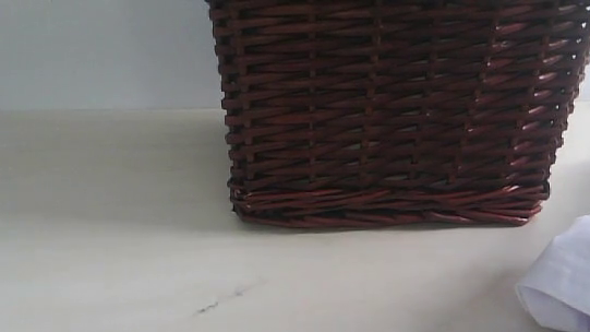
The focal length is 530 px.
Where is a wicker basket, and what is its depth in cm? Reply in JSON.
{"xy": [392, 109], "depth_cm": 40.0}
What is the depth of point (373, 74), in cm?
38.1
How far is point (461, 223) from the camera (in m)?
0.479
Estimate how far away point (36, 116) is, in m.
0.608
